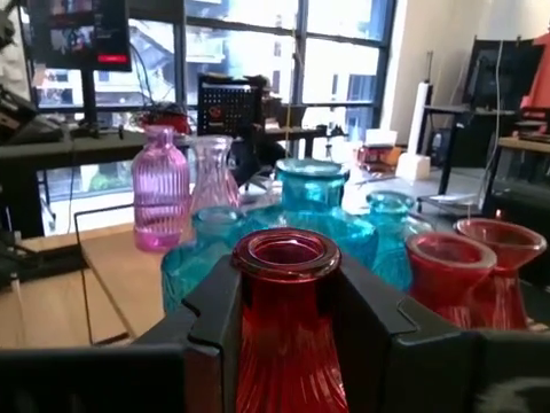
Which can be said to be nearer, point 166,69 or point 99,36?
point 99,36

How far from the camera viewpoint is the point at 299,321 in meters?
0.09

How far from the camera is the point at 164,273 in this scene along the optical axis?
19.2 centimetres

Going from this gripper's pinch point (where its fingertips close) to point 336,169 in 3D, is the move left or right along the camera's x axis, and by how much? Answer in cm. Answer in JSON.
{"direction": "right", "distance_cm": 3.3}

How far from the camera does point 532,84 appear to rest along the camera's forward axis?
126.17 inches

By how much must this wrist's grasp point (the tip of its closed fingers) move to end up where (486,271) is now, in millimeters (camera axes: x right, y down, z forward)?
(85, 8, 50)

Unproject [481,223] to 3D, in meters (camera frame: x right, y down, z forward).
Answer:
(0.121, 0.010, 0.227)

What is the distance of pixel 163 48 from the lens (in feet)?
11.42

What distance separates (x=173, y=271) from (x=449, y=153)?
3825 millimetres

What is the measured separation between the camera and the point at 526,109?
295.7 cm

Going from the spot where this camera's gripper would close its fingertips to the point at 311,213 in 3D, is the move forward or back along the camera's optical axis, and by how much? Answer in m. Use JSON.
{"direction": "forward", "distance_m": 0.112}

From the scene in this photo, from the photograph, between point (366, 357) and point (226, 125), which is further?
point (226, 125)

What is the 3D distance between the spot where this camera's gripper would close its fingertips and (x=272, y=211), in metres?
0.13

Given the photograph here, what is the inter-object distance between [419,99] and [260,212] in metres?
5.18

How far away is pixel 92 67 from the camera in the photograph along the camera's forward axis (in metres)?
1.07

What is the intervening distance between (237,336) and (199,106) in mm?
2364

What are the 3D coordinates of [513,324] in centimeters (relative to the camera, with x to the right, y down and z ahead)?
(12.2, 6.0, 19.9)

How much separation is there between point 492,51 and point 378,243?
11.873 feet

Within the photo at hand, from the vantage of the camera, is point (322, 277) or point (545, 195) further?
point (545, 195)

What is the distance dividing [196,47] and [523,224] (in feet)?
10.30

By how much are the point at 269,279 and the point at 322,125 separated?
3262mm

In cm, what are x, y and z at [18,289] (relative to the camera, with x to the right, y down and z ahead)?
(-40.1, 13.0, 55.1)

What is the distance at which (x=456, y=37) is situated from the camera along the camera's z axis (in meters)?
5.08

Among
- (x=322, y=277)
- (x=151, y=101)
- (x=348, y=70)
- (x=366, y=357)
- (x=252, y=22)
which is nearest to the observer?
(x=366, y=357)

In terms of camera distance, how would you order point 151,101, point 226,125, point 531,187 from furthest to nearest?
point 151,101 > point 531,187 > point 226,125

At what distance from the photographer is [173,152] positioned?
381 mm

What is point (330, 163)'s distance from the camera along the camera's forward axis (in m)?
0.24
